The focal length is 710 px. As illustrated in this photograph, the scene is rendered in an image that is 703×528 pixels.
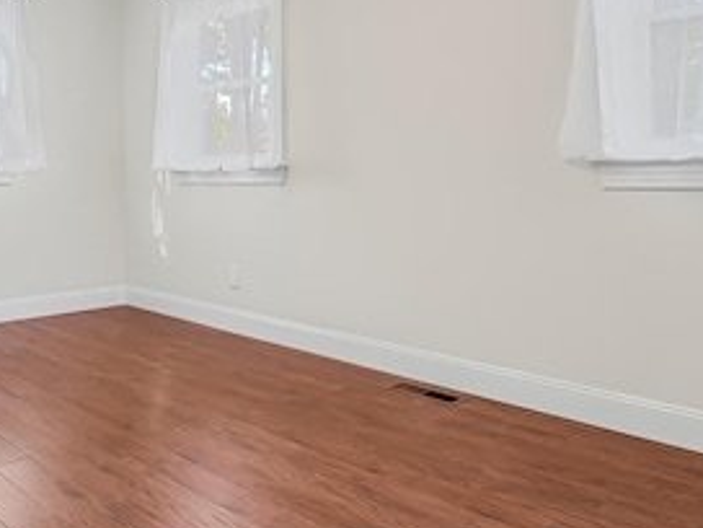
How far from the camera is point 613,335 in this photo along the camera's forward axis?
9.03 feet

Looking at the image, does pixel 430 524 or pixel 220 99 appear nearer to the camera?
pixel 430 524

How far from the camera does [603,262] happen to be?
2755 millimetres

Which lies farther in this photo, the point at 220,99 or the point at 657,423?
the point at 220,99

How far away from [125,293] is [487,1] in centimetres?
318

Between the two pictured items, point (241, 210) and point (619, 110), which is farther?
point (241, 210)

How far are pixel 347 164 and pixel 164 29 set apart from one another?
170 cm

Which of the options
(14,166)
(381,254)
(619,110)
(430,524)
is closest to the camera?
(430,524)

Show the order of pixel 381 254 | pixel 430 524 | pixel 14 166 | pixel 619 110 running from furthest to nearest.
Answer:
pixel 14 166 > pixel 381 254 > pixel 619 110 > pixel 430 524

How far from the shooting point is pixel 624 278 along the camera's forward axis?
2713 mm

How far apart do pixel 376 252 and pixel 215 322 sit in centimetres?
132

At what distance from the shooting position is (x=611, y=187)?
2706 mm

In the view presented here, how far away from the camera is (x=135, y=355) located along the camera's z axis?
3512 mm

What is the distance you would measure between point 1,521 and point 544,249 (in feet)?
6.92

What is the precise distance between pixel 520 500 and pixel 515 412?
2.64 ft

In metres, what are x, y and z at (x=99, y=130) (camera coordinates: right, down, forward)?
(-1.76, -0.93, 4.61)

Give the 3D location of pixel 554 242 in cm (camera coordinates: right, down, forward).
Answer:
(74, -10, 286)

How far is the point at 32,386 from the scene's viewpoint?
2.91 meters

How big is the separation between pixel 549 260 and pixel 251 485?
145 centimetres

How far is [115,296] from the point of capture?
15.8ft

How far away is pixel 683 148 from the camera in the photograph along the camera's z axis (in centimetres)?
248

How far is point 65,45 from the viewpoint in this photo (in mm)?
4336

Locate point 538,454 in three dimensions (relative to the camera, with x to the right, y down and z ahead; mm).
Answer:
(579, 606, 2501)
